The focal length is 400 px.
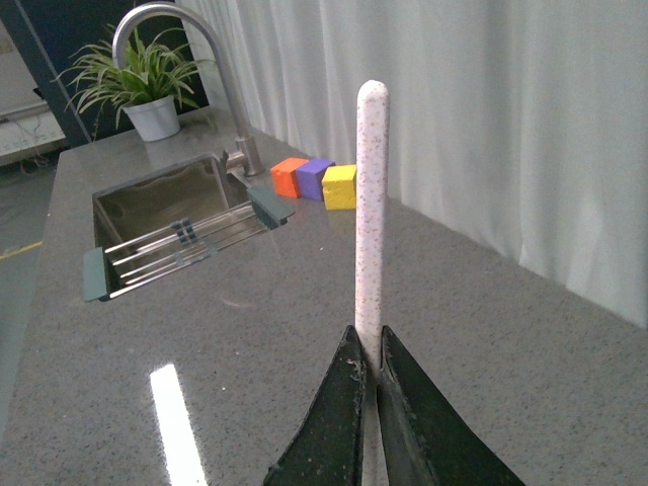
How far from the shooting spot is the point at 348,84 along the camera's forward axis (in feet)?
2.399

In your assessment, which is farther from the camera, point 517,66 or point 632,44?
point 517,66

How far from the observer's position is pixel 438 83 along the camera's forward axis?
545mm

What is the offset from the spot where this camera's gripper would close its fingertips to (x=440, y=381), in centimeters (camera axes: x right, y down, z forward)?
(11.3, 11.6, 31.7)

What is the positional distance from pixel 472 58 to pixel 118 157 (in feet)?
3.715

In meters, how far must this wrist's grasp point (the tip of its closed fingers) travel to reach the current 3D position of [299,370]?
0.375

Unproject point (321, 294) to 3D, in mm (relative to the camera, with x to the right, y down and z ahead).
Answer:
(-4, 64, 561)

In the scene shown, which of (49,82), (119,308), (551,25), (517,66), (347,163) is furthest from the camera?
(49,82)

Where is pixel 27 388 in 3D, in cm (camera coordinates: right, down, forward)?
(-37.3, 17.7, 50.2)

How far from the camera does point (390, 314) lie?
0.515 m

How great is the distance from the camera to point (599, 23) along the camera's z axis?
35.5 cm

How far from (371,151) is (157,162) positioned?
119.7cm

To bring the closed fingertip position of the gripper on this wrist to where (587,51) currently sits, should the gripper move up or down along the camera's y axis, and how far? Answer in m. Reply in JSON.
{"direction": "up", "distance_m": 0.206}

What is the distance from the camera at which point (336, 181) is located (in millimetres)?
721

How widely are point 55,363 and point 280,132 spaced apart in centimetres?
77.4

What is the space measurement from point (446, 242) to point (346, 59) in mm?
363

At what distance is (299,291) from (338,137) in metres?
0.397

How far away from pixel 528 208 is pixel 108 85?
4.163 feet

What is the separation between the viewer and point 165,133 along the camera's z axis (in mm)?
1358

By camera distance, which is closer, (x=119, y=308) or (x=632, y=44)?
(x=632, y=44)

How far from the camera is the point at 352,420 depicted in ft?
0.222

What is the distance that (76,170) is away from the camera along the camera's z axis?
124.6 centimetres

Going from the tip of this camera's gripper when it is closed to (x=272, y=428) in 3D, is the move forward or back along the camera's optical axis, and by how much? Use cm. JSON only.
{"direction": "forward", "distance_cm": 29.7}

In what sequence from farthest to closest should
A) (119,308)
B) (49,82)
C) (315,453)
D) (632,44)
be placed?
(49,82) > (119,308) > (632,44) > (315,453)

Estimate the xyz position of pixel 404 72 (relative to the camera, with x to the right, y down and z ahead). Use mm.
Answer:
(118, -260, 593)

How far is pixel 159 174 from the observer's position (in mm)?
1084
